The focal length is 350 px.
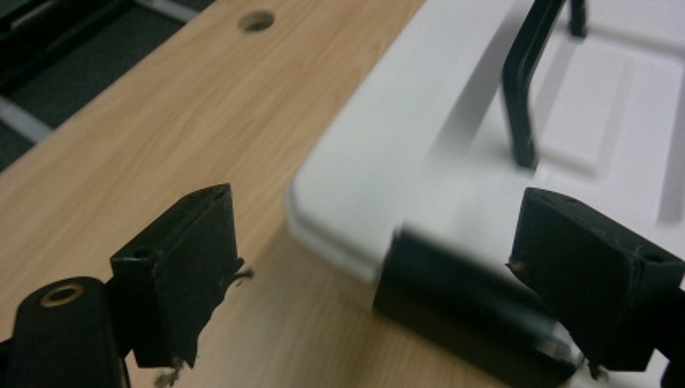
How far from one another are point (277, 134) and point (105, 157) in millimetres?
184

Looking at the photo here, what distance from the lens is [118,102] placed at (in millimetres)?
410

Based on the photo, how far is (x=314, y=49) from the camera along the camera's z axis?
0.423 metres

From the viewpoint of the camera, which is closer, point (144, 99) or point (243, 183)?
point (243, 183)

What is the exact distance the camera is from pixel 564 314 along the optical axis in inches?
3.17

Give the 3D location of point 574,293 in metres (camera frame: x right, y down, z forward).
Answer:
(0.052, 0.022, 0.078)

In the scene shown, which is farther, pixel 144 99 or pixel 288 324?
pixel 144 99

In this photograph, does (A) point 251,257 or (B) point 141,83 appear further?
(B) point 141,83

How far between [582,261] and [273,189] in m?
0.280

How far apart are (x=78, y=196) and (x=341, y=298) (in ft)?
0.929

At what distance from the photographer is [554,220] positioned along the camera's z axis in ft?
0.270

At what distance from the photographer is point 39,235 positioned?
1.071 feet

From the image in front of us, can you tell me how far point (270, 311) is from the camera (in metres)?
0.272

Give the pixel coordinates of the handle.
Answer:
(529, 76)

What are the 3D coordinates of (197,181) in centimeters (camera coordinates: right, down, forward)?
(-14.2, -1.2, 34.2)

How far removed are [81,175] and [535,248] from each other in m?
0.419

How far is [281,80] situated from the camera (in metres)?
0.401

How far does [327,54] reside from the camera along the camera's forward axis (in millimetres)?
416
